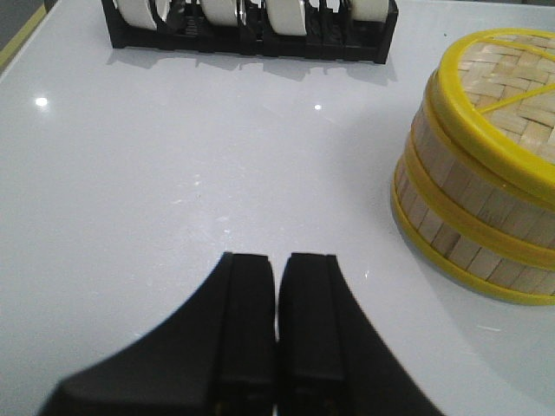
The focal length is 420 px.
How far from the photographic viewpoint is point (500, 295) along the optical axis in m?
0.369

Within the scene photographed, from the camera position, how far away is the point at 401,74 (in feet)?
2.028

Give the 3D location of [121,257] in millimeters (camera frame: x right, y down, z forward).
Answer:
(-140, 62, 383)

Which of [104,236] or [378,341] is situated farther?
[104,236]

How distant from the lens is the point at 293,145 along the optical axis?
1.648 feet

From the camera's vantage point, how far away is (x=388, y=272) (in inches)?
15.36

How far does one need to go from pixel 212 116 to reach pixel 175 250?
201 mm

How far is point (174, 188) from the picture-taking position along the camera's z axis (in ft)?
1.454

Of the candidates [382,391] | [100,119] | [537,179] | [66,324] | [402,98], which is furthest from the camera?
[402,98]

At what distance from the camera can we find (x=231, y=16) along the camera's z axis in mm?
604

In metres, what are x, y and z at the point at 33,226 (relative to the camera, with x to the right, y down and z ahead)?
(-0.229, 0.035, 0.401)

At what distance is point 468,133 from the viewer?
31.3cm

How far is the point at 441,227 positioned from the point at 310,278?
29.9 cm

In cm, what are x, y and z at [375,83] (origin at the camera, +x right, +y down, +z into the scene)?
(13.6, -14.8, 59.9)

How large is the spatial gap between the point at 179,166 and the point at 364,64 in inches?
12.96

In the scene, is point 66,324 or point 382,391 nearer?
point 382,391

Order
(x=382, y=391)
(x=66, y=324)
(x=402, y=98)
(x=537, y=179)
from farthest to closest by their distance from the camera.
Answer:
(x=402, y=98) → (x=66, y=324) → (x=537, y=179) → (x=382, y=391)

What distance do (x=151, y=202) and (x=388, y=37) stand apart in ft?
1.325

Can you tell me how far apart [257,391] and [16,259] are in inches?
14.93

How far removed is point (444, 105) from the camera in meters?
0.335

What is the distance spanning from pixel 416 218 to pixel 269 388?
351 millimetres

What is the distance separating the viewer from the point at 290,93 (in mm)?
573

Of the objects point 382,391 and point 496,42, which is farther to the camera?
point 496,42
